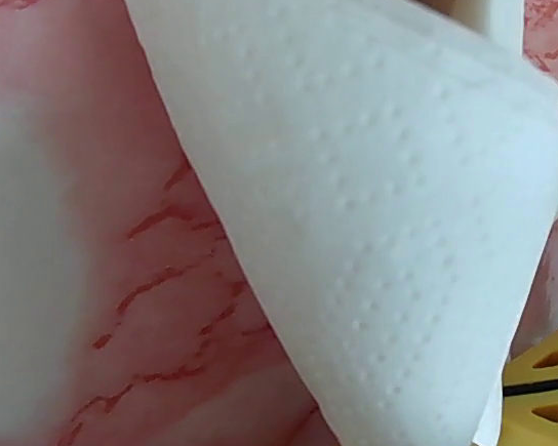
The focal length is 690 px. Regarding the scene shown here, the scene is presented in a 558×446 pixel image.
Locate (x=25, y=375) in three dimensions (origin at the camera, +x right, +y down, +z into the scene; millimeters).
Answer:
(-28, 17, 70)

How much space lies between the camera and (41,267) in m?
0.069

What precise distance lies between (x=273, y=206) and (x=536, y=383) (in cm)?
8.2

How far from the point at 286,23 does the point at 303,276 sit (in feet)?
0.067

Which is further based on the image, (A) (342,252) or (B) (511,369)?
(B) (511,369)

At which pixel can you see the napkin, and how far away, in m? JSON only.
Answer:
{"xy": [343, 134], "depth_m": 0.050}

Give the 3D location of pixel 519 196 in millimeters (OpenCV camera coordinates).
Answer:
(18, -2, 51)

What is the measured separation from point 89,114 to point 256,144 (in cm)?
2.4

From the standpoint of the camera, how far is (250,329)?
0.290ft

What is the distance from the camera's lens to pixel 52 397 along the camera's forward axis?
73 millimetres

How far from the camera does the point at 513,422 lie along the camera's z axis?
109 mm

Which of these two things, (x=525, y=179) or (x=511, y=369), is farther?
(x=511, y=369)

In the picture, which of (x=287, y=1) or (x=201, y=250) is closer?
(x=287, y=1)

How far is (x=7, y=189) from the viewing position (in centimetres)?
6.5

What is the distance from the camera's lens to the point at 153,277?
0.078 meters

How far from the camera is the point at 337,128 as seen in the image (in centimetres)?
5.0

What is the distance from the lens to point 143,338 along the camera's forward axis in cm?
7.9
